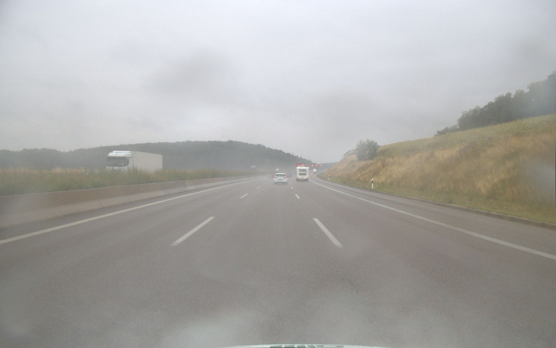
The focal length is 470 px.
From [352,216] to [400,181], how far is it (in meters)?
30.0

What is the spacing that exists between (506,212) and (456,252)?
10.4 m

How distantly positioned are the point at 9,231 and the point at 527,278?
11.7m

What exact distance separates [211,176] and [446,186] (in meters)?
27.9

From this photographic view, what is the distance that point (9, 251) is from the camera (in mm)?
8874

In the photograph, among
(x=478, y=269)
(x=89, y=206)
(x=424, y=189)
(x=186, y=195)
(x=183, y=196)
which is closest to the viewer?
(x=478, y=269)

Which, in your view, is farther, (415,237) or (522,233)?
(522,233)

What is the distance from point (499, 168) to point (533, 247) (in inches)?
781

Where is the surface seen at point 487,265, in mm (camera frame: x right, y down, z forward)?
(3454, 1504, 7865)

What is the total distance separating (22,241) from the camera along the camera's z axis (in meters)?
10.2

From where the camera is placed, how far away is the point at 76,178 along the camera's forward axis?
1771cm

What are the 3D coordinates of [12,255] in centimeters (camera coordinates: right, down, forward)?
(-479, 143, 831)

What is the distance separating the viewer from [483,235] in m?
11.8

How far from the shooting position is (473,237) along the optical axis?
1158 centimetres

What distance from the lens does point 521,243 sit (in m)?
10.5

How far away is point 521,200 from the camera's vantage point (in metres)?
22.4

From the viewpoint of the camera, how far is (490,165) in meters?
30.3

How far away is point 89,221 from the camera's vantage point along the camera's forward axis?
1477 centimetres

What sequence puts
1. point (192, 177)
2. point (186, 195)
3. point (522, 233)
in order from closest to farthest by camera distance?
point (522, 233) < point (186, 195) < point (192, 177)

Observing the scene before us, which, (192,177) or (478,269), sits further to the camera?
(192,177)

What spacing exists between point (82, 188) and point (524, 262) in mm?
15636

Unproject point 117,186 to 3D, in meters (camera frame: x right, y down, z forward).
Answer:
(-7.63, 0.68, 21.63)

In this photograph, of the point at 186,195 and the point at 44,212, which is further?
the point at 186,195
